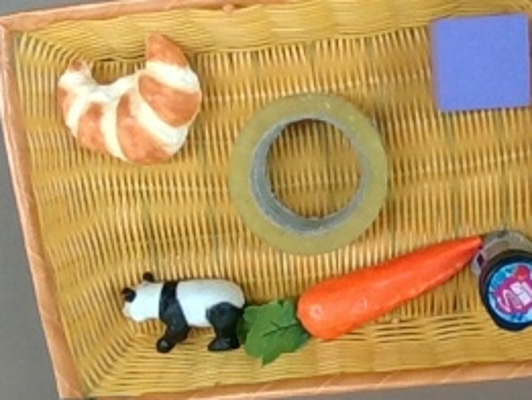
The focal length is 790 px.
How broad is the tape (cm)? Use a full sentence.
Edge to edge, the tape spans 11.1 centimeters.

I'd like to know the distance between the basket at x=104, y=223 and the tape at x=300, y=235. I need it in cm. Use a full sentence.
The estimated distance from the tape at x=300, y=235 to the basket at x=104, y=223 is 16.1 centimeters.

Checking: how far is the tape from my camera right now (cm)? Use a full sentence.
Seen from the camera, the tape lies at a depth of 55.6 centimeters.

